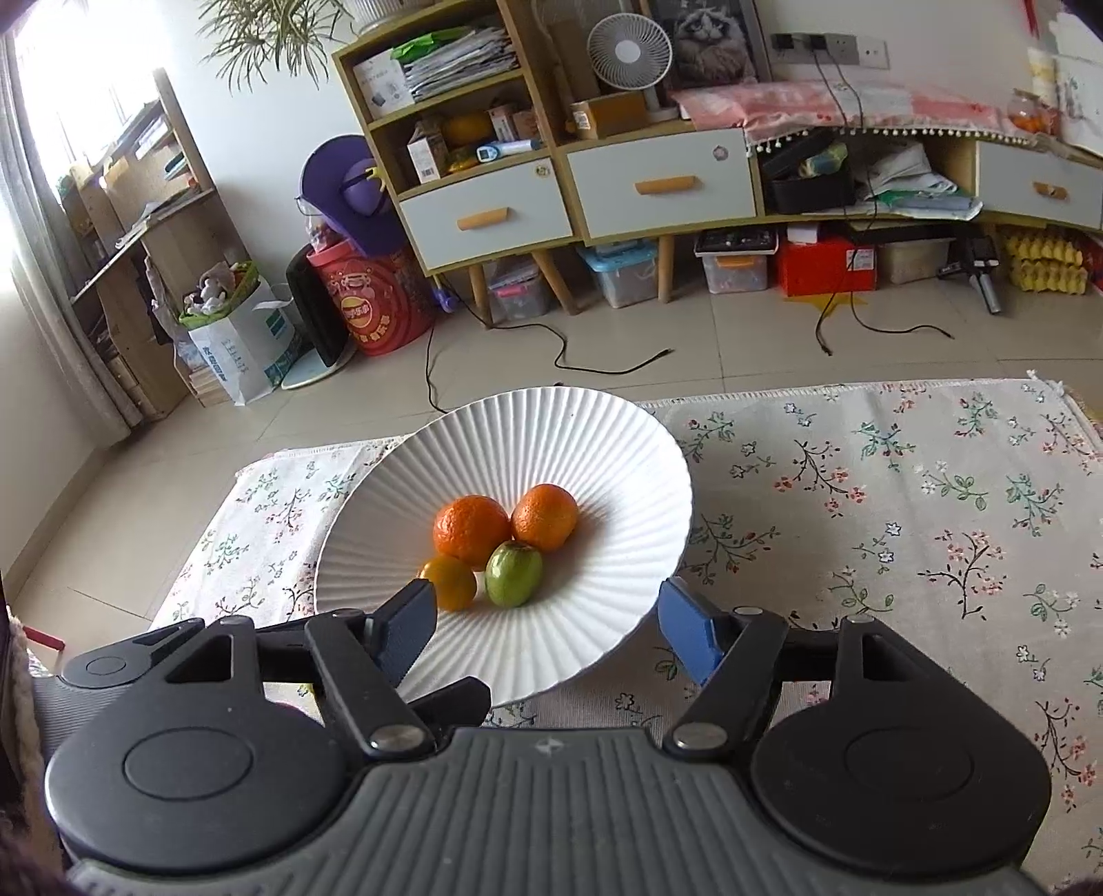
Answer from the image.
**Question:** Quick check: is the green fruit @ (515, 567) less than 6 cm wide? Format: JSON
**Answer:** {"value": true}

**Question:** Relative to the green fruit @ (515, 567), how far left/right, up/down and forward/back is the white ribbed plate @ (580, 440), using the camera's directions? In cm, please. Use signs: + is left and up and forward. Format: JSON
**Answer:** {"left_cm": -3.5, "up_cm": 6.4, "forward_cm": 5.8}

